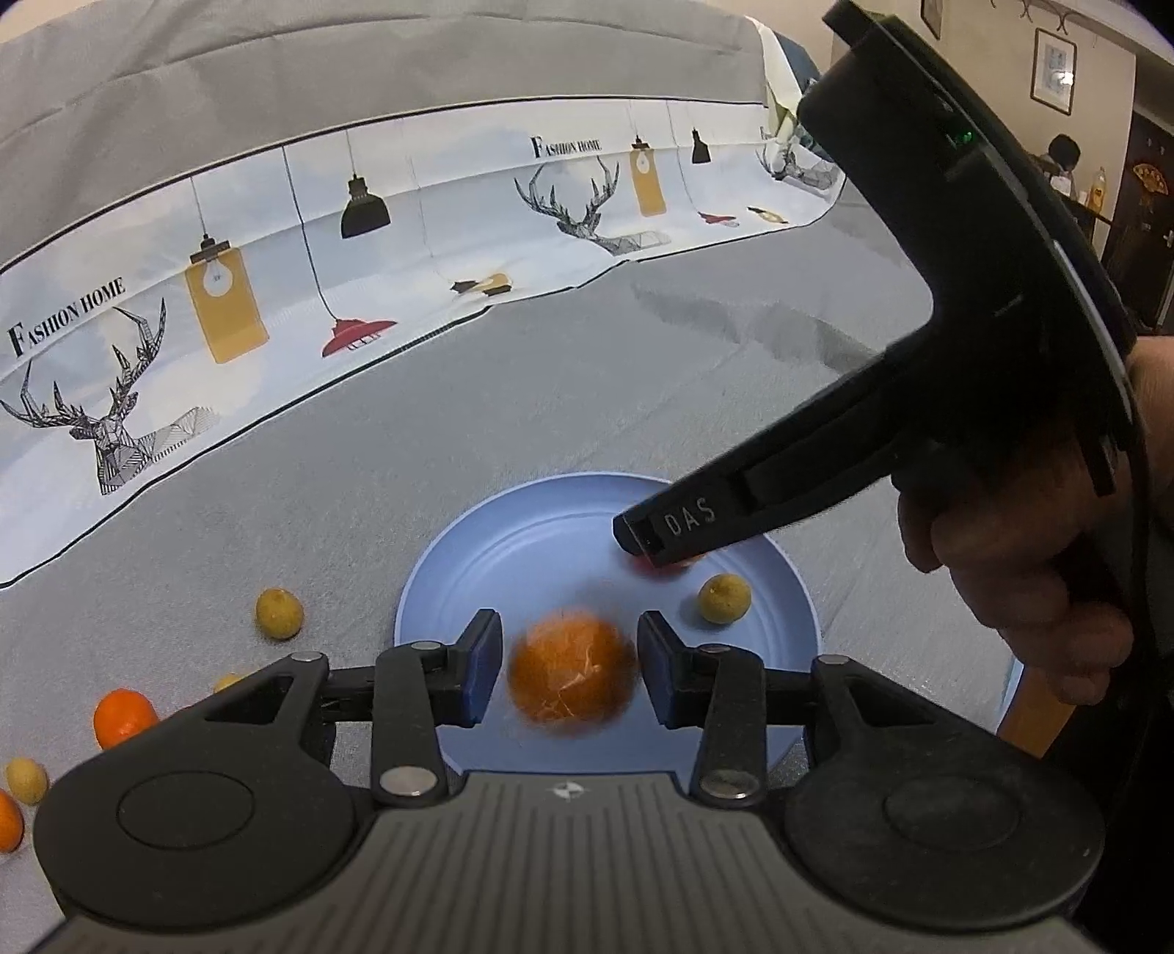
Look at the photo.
In the photo, is the light blue plate @ (456, 543) right or left of the yellow fruit @ (723, 599)? left
In comparison to the light blue plate @ (456, 543), how is the blurred orange @ (573, 674) placed relative to the camera: farther or closer? closer
Check this for me: is the yellow fruit @ (723, 599) narrower than 1.6 cm? Nope.
If the yellow fruit @ (723, 599) were pushed to the blurred orange @ (573, 674), would it move closer to the viewer or farther from the viewer? closer
